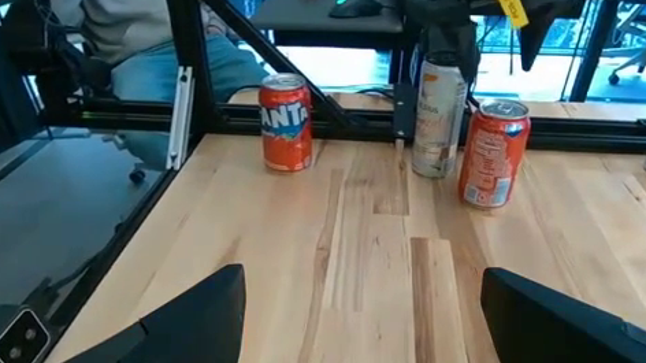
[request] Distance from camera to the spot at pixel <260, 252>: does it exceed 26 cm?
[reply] yes
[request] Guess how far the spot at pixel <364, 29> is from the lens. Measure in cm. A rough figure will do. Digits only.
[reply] 101
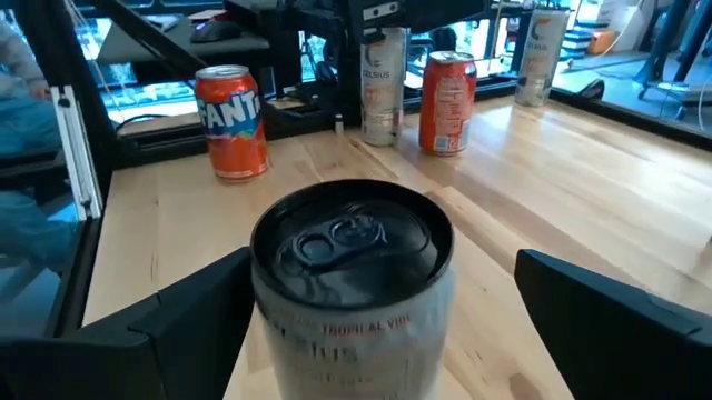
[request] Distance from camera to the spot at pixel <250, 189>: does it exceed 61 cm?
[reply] no
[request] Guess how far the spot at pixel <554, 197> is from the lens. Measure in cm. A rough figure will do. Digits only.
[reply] 40
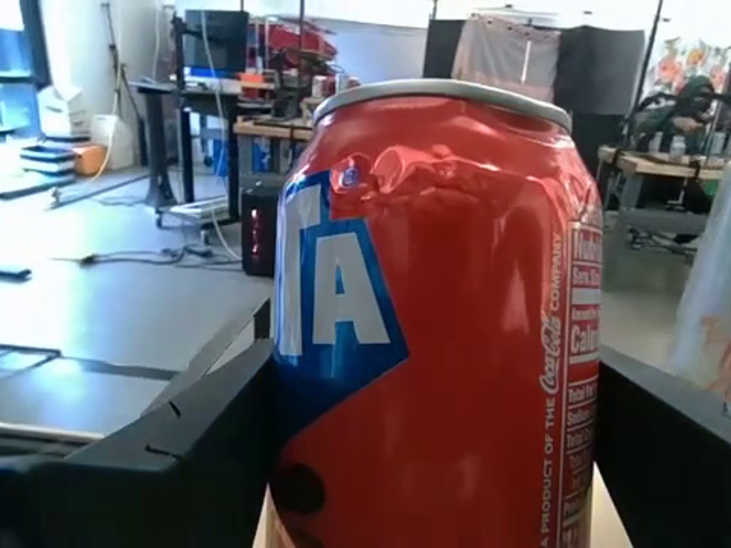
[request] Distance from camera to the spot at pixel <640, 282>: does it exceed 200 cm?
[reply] yes
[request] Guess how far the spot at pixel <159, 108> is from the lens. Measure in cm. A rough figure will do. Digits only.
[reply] 370
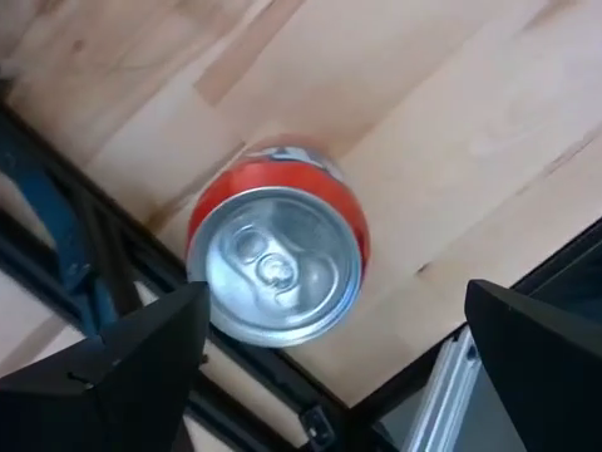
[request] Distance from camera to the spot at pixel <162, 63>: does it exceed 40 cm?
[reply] no
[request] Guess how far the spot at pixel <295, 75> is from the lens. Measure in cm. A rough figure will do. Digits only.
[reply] 22
